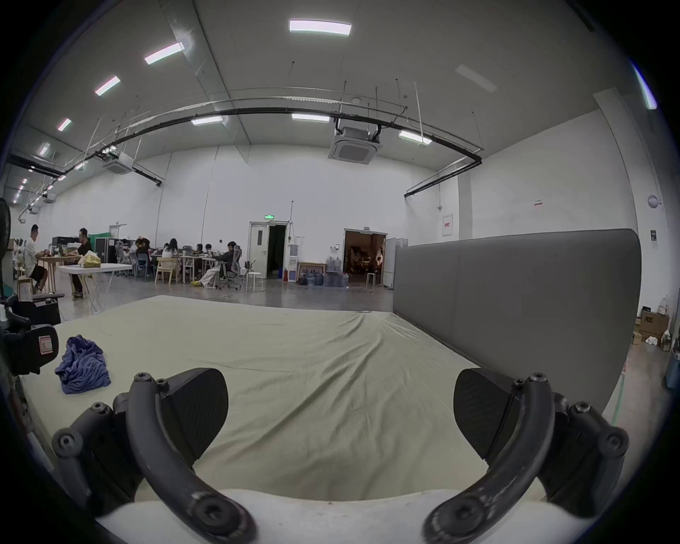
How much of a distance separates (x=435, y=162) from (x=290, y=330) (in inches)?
347.97

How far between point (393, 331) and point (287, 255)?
247.65 inches

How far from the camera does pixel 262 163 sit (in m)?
6.631

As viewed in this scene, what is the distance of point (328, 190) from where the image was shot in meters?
7.152

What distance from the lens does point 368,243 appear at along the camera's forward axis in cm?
818.4

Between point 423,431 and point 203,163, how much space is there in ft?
31.121

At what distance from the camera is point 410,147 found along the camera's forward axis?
6303 millimetres

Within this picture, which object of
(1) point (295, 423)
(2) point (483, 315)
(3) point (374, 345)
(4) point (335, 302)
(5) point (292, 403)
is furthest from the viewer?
(4) point (335, 302)

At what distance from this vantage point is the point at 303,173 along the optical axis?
693.5 cm

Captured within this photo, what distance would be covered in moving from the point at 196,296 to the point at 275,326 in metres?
3.501

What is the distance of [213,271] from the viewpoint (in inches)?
164.89

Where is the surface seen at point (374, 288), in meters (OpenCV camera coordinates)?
(1.199, 0.575, 6.962)

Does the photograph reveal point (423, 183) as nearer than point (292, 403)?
No

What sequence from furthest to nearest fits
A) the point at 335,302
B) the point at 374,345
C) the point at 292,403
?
the point at 335,302 → the point at 374,345 → the point at 292,403

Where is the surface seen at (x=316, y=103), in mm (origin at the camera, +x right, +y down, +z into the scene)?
(-636, -4626, 4259)

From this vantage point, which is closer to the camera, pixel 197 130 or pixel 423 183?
pixel 197 130

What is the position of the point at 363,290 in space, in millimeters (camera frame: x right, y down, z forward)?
(751, 587, 6445)

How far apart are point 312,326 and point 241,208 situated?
7067mm

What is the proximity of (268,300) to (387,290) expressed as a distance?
13.887 feet

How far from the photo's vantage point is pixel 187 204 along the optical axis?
20.312ft

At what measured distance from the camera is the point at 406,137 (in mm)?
5644

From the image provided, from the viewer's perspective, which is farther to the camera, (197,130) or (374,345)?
(197,130)

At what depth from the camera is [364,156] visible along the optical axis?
406.2cm
